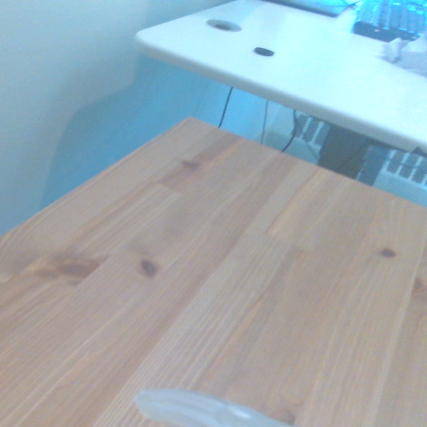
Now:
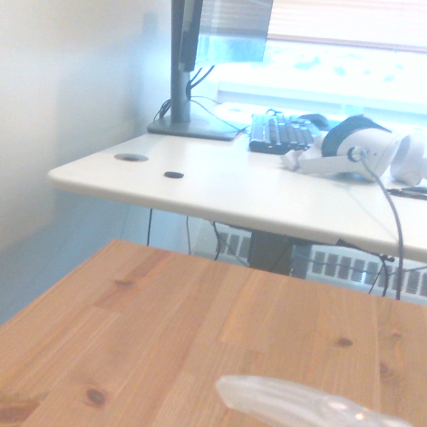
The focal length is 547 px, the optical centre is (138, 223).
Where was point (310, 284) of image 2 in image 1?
[373, 190]
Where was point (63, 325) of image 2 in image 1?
[129, 198]
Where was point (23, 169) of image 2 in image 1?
[110, 28]
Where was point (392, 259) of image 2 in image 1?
out of view
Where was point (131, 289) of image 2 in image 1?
[195, 172]
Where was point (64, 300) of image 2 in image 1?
[133, 174]
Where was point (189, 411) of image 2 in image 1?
[227, 292]
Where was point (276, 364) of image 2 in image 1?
[317, 264]
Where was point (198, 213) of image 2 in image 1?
[280, 99]
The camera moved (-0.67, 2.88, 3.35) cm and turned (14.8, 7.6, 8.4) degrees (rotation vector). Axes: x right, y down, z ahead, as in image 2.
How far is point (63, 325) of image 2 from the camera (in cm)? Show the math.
Match in image 1: (129, 198)
Lens distortion: small
Corrected for the turn = (129, 198) rotated by (-14.8, -7.6, -8.4) degrees = (62, 348)
Parallax in y = 348 - 325 = 23 px
Pixels from centre = 348 - 223 = 125 px
Depth = (focal length · move down - pixels from centre · move ahead) / parallax = (547 · 2.88 - 125 · 3.35) / 23 = (1575.36 - 418.75) / 23 = 1156.61 / 23 = 50.3 cm
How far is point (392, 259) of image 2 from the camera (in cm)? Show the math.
Match in image 1: out of view, so can't triangulate
Estimated depth ≈ 79.0 cm
